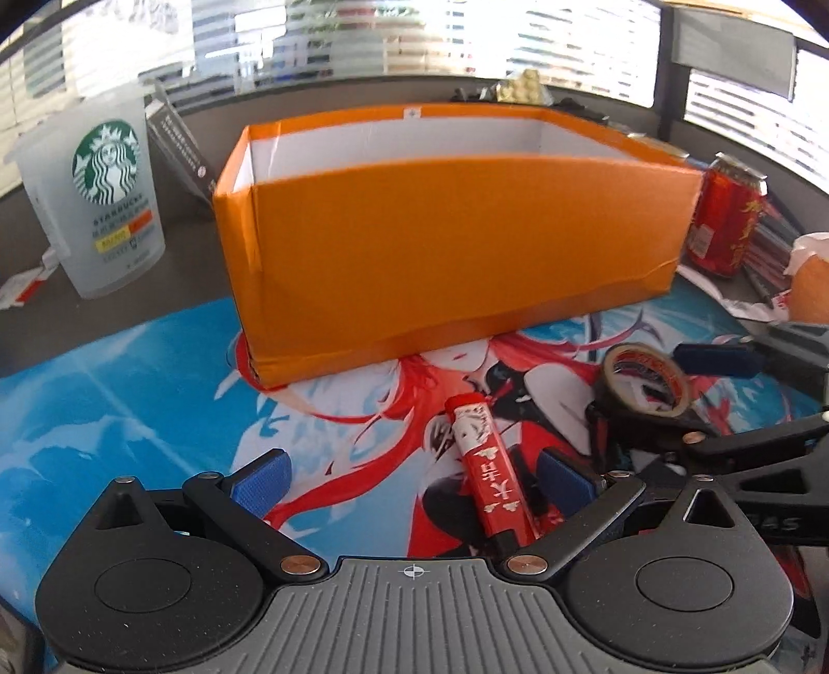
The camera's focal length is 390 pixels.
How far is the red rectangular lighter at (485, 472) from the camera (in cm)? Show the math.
Actual span ≈ 2.1 cm
Edges: (463, 482), (511, 462)
Span in the image = √((511 - 463)² + (482 - 462)²) = 52 px
Depth = focal length × actual span / span in the image = 390 × 2.1 / 52 = 15.8 cm
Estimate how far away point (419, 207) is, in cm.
15.0
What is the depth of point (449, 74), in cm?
39.7
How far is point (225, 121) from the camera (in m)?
0.357
